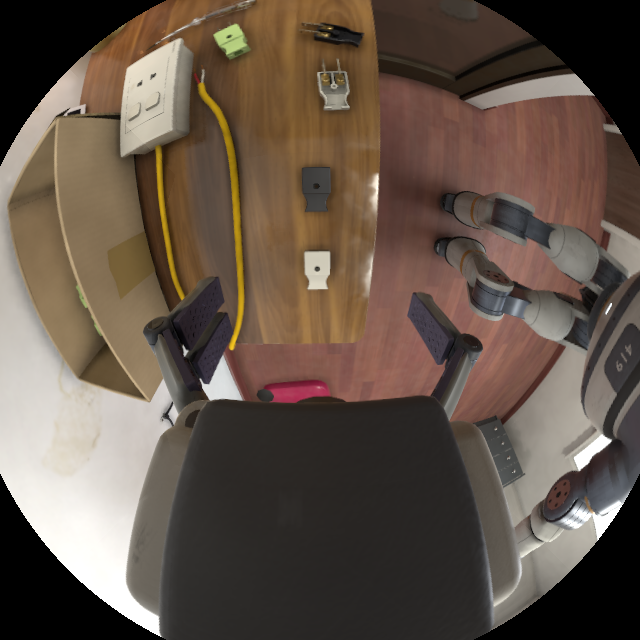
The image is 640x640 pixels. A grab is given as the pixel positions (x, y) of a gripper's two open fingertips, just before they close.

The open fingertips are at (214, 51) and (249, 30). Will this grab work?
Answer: Yes

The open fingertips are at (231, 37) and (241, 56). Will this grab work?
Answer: No

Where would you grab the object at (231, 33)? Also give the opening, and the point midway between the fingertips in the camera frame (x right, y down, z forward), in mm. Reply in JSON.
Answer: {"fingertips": [[212, 55], [257, 34]], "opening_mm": 47, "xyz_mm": [-81, -261, 61]}

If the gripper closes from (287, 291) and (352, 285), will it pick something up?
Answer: No

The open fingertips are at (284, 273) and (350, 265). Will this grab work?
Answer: Yes

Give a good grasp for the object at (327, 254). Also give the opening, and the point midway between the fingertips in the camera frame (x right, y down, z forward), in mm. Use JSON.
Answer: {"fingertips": [[295, 270], [340, 270]], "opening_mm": 46, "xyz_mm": [-2, -50, 212]}

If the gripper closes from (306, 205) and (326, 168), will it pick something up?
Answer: No

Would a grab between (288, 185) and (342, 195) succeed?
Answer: Yes

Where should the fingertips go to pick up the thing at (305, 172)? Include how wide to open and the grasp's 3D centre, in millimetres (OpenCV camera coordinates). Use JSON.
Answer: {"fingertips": [[291, 190], [342, 190]], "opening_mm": 46, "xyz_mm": [-3, -116, 166]}

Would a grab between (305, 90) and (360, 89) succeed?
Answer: Yes

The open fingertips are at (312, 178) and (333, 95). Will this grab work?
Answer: No

